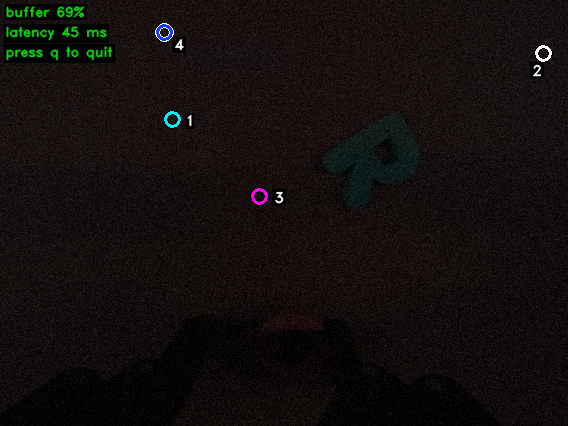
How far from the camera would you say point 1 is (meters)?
Around 0.137 m.
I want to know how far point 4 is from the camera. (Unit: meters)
Around 0.131 m.
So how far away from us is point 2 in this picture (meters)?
Around 0.127 m.
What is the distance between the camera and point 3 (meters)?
Around 0.141 m.
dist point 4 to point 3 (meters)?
Around 0.073 m.
